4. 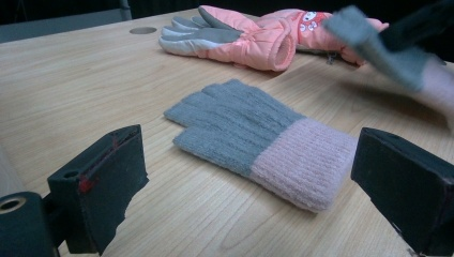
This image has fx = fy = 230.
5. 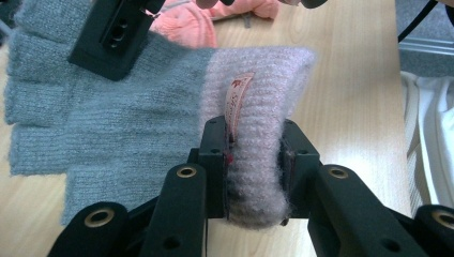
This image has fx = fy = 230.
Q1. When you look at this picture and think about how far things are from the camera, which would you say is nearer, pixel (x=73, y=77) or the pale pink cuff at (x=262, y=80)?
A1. Pretty sure it's the pale pink cuff at (x=262, y=80).

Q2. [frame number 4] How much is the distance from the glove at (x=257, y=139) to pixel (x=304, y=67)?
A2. 18.8 centimetres or so.

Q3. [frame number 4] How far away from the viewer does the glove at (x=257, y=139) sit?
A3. Estimated at 17.4 centimetres.

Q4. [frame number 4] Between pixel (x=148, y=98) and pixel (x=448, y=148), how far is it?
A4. I'd say 27.7 centimetres.

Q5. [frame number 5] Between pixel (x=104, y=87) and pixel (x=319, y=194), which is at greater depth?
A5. It would be pixel (x=104, y=87).

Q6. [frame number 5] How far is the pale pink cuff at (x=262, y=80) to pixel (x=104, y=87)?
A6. About 12.3 centimetres.

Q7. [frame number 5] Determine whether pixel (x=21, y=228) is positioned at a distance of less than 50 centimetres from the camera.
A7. Yep.

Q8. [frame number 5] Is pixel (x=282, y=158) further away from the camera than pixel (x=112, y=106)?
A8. Nope.

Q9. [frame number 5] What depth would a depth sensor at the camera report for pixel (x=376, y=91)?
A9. Roughly 26.2 centimetres from the viewpoint.

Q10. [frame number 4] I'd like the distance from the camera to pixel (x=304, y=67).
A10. It's roughly 31.5 centimetres from the lens.

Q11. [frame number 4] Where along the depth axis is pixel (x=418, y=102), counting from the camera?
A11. I'd say 24.9 centimetres.

